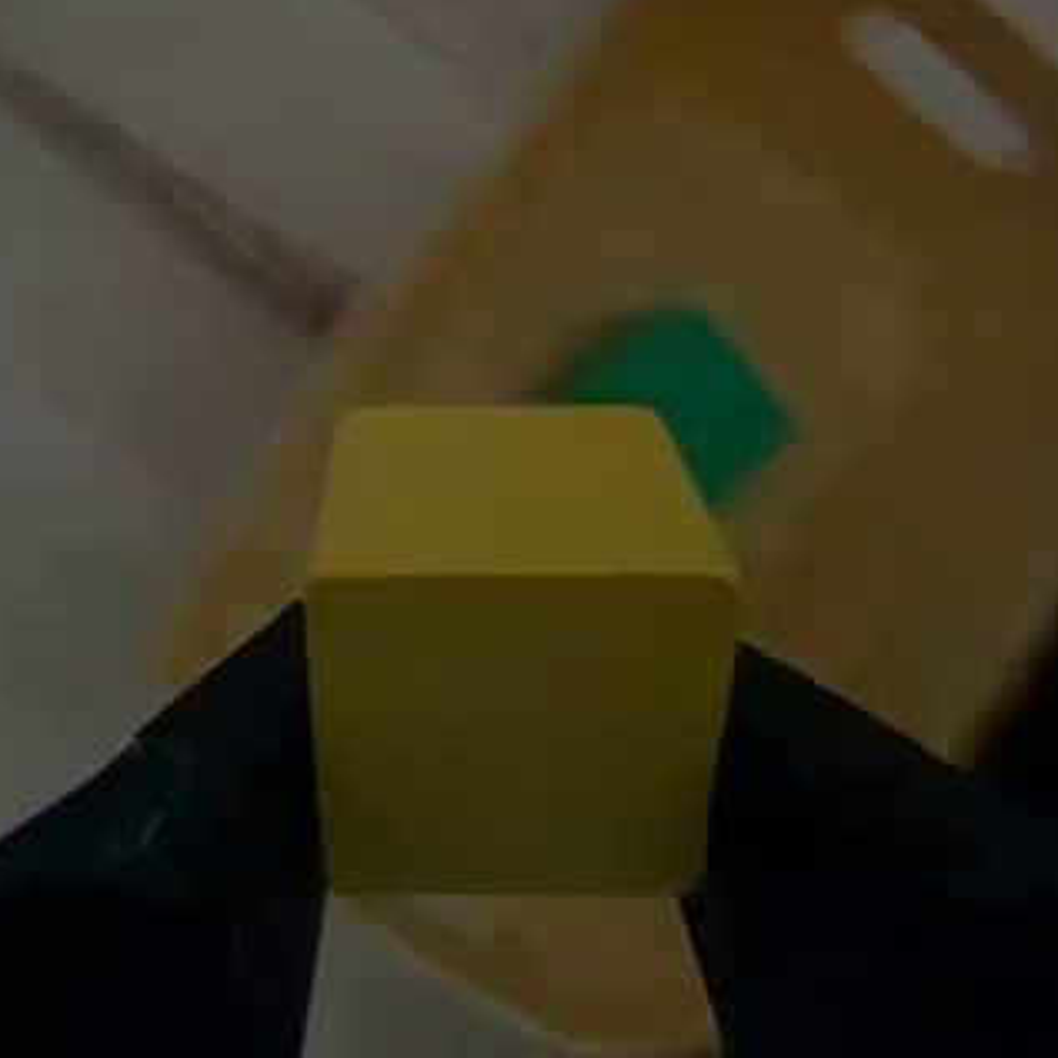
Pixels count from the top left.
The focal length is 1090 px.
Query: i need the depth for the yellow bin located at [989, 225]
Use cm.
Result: Approximately 18.0cm.
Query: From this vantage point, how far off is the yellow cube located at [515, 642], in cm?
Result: Approximately 8.1cm.
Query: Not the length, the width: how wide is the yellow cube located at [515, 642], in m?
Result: Approximately 0.032m.
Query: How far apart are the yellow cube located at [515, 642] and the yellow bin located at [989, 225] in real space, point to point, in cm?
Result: Approximately 14.4cm.
